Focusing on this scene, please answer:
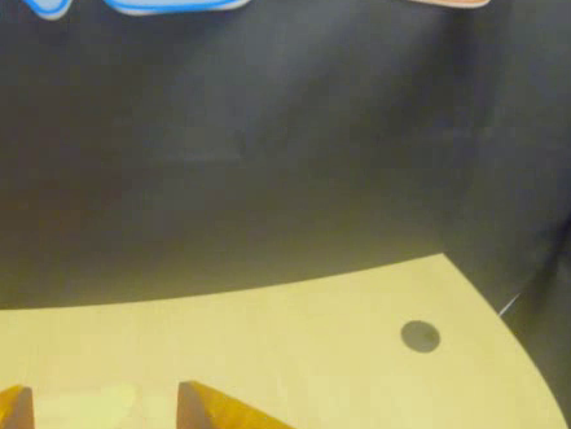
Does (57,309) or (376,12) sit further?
(57,309)

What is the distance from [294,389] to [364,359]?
0.300 feet

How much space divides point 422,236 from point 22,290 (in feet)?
1.78

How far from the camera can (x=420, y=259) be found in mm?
615

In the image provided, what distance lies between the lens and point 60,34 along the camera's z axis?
11.37 inches

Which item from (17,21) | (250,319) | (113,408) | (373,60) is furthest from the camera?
(250,319)

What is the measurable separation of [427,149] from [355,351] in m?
0.28

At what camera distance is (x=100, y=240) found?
414 mm

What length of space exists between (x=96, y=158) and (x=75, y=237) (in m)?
0.11

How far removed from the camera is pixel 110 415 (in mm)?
326

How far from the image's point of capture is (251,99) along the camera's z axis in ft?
1.29

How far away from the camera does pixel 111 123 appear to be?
35.3cm

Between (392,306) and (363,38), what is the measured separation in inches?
13.85

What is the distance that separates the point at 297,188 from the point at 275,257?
10.3cm

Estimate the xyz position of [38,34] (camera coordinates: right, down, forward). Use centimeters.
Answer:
(-19.6, -18.2, 28.0)

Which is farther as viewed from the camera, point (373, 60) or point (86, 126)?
point (373, 60)

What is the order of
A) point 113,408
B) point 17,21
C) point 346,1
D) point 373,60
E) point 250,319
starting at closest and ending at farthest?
1. point 17,21
2. point 113,408
3. point 346,1
4. point 373,60
5. point 250,319

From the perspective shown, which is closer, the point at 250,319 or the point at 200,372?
the point at 200,372

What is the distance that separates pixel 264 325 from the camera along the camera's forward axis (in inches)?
18.61

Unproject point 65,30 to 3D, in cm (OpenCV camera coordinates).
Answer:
(-17.3, -18.4, 28.9)

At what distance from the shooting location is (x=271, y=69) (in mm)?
385

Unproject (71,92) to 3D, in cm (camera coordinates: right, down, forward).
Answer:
(-18.2, -12.7, 32.1)

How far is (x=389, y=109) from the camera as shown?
1.491 ft
